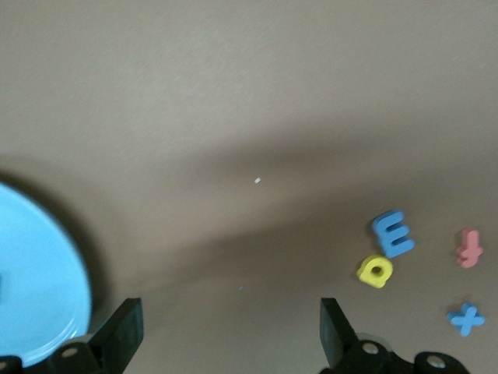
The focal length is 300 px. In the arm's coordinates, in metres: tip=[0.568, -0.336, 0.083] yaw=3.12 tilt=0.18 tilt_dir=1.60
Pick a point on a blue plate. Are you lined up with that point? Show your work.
Blue plate: at (45, 295)
Going straight down, the gripper lands at: (237, 238)
Offset right in the image ~ -0.160 m
Offset up in the image ~ -0.043 m
Image right, in the arm's axes = (cos(yaw), sin(yaw)) = (cos(3.12), sin(3.12)) = (-1.000, 0.022)
Image up, in the arm's axes = (-sin(yaw), cos(yaw)) = (-0.022, -1.000)
Move = offset right * image right + offset up * image up = -0.160 * (-1.000, 0.022) + (-0.043) * (-0.022, -1.000) = (0.161, 0.039) m
Goal = tip + move = (0.568, -0.336) + (0.161, 0.039) = (0.729, -0.297) m
Length of the move = sqrt(0.161**2 + 0.039**2) = 0.166 m
Lined up (within 0.02 m)? 0.166 >= 0.02, so no
